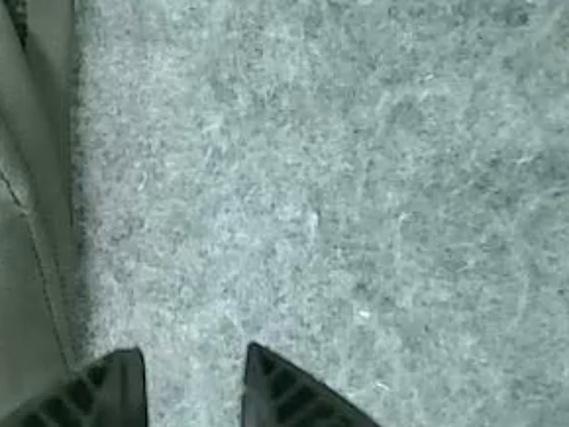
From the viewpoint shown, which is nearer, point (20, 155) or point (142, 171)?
point (20, 155)

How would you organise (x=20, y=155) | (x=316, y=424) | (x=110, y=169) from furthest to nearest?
(x=110, y=169) → (x=20, y=155) → (x=316, y=424)

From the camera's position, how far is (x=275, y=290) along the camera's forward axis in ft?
0.754

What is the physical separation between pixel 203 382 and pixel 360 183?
0.068 m

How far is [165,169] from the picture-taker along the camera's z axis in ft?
0.719

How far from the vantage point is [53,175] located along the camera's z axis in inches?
7.77

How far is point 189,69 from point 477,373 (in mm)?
110

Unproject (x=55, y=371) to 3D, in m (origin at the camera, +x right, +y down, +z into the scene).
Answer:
(-0.054, 0.038, 0.206)

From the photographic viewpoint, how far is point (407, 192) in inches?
8.89

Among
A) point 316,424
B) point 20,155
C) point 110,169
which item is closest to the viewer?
point 316,424

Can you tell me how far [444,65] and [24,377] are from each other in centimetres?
12.3

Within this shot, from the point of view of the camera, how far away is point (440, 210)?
228 mm

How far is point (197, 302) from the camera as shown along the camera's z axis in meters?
0.229

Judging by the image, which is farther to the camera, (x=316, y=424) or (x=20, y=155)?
(x=20, y=155)

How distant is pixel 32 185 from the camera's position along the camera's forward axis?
188 millimetres

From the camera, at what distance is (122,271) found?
0.225m

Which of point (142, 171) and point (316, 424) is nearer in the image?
point (316, 424)

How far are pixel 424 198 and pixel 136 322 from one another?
0.264ft

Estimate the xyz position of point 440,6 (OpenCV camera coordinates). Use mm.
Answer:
(36, -49, 214)

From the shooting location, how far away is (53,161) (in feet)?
0.649

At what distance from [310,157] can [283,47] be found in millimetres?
28

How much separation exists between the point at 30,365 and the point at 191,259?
0.165 feet

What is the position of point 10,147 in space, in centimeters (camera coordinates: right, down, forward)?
(-5.7, -1.4, 18.2)
